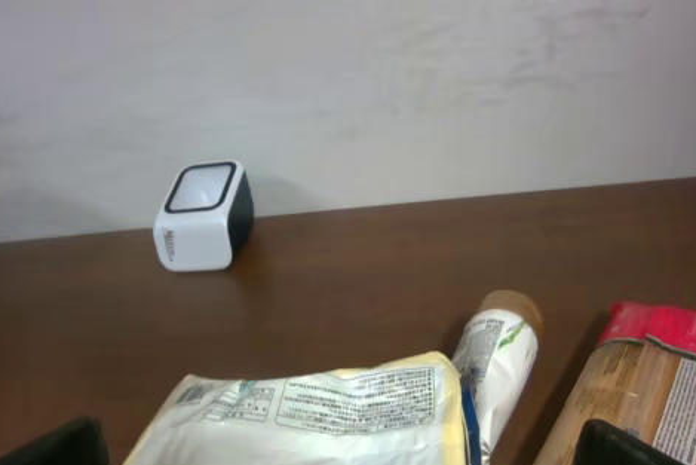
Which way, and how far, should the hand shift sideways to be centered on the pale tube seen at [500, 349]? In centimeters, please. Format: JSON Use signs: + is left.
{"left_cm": -9.6}
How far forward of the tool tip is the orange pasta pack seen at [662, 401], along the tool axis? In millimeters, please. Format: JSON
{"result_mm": 136}
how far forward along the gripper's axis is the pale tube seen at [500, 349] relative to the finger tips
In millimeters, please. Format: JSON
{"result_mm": 170}
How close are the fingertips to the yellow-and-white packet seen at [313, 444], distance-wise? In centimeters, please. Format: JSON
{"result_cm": 16.2}
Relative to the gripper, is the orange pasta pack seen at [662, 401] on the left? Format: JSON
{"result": false}
